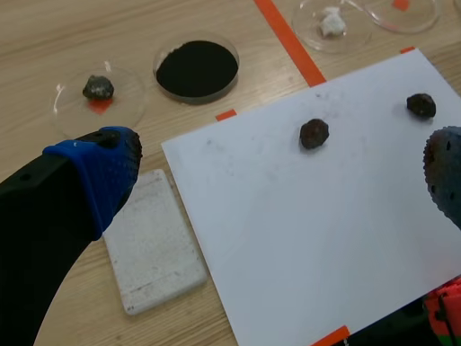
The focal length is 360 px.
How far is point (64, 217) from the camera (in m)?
0.080
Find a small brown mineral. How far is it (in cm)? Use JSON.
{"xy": [314, 133], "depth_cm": 31.6}
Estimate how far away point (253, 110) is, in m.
0.345
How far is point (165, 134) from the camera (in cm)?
33.0
